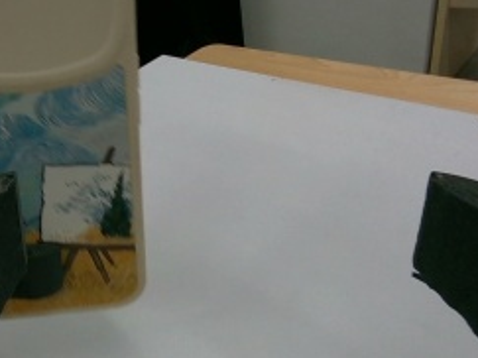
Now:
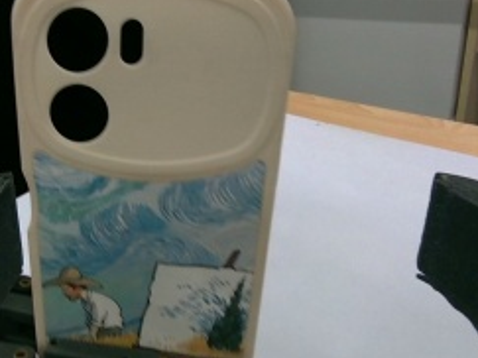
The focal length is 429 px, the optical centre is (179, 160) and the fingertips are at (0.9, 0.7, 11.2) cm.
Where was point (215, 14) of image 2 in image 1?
out of view
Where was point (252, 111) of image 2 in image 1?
[103, 21]
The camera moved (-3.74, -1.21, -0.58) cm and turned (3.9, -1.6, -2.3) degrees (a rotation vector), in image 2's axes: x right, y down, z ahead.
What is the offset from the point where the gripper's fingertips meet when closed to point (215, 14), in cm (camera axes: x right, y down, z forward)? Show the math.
In image 1: out of view, so can't triangulate
Depth: about 11.6 cm
Right of the camera = (x - centre x) * depth / focal length = (215 - 179) * 11.6 / 429 = 1.0 cm
Down from the camera = (y - centre y) * depth / focal length = (14 - 160) * 11.6 / 429 = -3.9 cm
Offset = (right, down, depth) - fingertips = (1.0, -3.9, 11.6) - (0.9, 0.7, 11.2) = (0.1, -4.6, 0.4) cm
If I closed now, would that point be between the fingertips? no
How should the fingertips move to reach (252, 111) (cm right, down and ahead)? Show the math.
In image 1: (103, 21)
Lens distortion: small
Without the rotation = (103, 21) rotated by (-3.9, 1.6, 2.3) degrees = (122, 51)
Parallax in x = 122 - 252 = -130 px
Pixels from centre = 122 - 179 = -57 px
Depth = (focal length * move right - pixels from centre * move ahead) / parallax = (429 * (-3.74) - (-57) * (-0.58)) / (-130) = (-1604.46 - 33.06) / (-130) = -1637.52 / (-130) = 12.6 cm
Right of the camera = (x - centre x) * depth / focal length = (252 - 179) * 12.6 / 429 = 2.1 cm
Down from the camera = (y - centre y) * depth / focal length = (111 - 160) * 12.6 / 429 = -1.4 cm
Offset = (right, down, depth) - fingertips = (2.1, -1.4, 12.6) - (0.9, 0.7, 11.2) = (1.2, -2.1, 1.4) cm
If I closed now, would that point be between the fingertips? no
